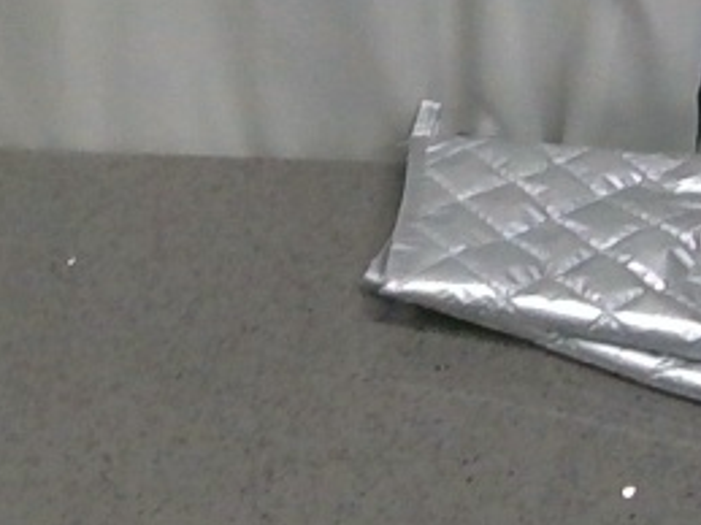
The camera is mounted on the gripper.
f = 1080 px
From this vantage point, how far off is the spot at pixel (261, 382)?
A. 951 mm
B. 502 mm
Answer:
B.
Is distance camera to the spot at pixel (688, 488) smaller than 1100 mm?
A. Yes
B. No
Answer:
A.
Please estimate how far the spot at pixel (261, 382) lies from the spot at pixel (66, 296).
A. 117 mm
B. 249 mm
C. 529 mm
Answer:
A.
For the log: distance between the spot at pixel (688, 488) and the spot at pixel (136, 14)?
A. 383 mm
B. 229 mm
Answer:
A.
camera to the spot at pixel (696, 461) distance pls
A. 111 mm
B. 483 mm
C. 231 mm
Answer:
B.
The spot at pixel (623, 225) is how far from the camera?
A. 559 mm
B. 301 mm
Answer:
A.
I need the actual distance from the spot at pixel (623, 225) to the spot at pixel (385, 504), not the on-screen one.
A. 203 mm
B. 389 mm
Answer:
A.
